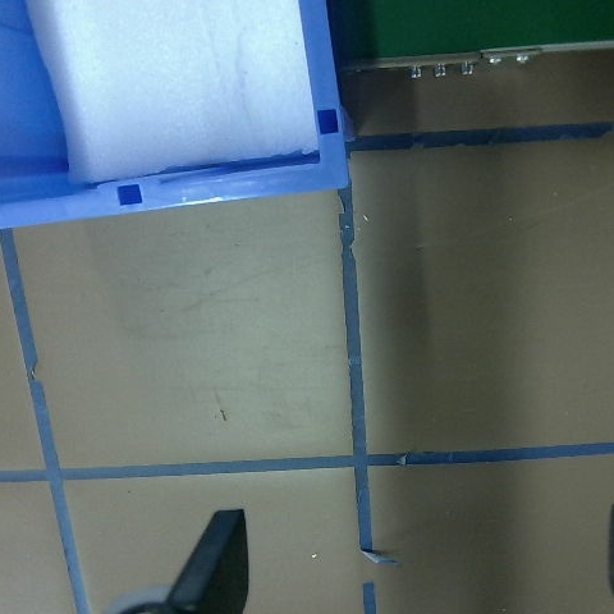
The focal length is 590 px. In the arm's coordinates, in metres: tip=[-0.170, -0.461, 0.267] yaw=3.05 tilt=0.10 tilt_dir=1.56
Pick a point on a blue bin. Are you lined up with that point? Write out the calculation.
Blue bin: at (17, 186)
Going straight down, the gripper lands at: (393, 306)
Error right in the picture: about -0.210 m
Error up in the picture: about 0.091 m
Picture right, in the arm's axes = (cos(yaw), sin(yaw)) = (cos(3.05), sin(3.05)) = (-0.996, 0.091)
Picture up, in the arm's axes = (-sin(yaw), cos(yaw)) = (-0.091, -0.996)
Move = error right * picture right + error up * picture up = -0.210 * (-0.996, 0.091) + 0.091 * (-0.091, -0.996) = (0.201, -0.110) m
New position = tip + move = (-0.170, -0.461) + (0.201, -0.110) = (0.031, -0.571) m
Distance to move = sqrt(0.201^2 + (-0.110)^2) = 0.229 m
Lined up (within 0.02 m)? 0.229 >= 0.02, so no
